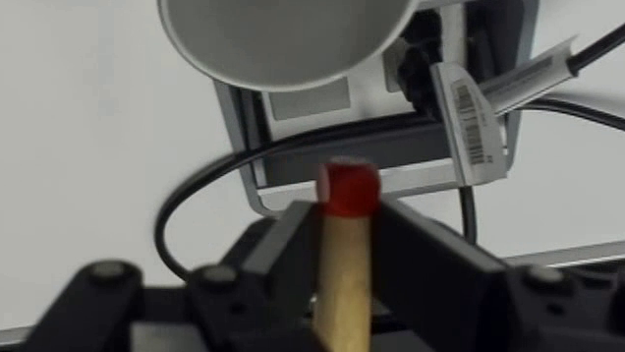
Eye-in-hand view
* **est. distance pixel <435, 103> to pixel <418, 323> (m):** 0.268
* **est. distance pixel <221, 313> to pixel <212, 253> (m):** 0.407
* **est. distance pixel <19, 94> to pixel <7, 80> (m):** 0.011
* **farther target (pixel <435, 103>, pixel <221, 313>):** pixel <435, 103>
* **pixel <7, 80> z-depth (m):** 0.362
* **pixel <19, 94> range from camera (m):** 0.370
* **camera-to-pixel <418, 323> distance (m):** 0.147
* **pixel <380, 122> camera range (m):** 0.430
